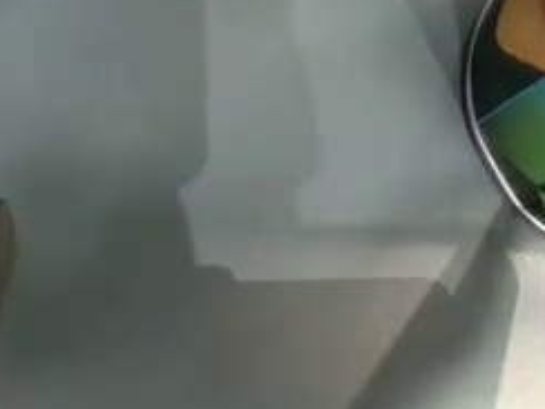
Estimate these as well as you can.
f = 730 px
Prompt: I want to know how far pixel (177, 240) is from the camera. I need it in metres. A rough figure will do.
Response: 0.14 m

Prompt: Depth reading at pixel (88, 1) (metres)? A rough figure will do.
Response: 0.15 m

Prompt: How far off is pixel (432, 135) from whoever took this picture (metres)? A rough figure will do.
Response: 0.16 m

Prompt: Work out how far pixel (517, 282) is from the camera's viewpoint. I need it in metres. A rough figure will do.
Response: 0.16 m

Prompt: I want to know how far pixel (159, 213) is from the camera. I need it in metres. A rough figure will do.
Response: 0.14 m

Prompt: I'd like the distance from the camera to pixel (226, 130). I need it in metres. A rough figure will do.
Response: 0.15 m

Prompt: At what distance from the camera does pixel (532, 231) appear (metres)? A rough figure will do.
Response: 0.16 m

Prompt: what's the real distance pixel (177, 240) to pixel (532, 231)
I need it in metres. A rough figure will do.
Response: 0.07 m

